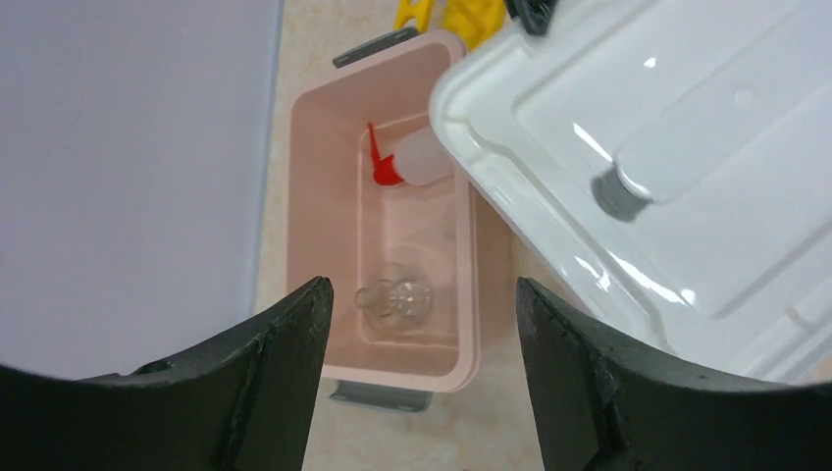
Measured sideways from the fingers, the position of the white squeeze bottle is 0.2 in to the right.
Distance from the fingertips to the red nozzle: 14.8 in.
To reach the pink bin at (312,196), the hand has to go left.
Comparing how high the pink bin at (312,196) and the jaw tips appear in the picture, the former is higher.
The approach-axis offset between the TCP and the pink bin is 9.6 in.
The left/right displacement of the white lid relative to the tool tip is 5.3 in to the right.
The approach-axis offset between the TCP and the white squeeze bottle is 11.0 in.
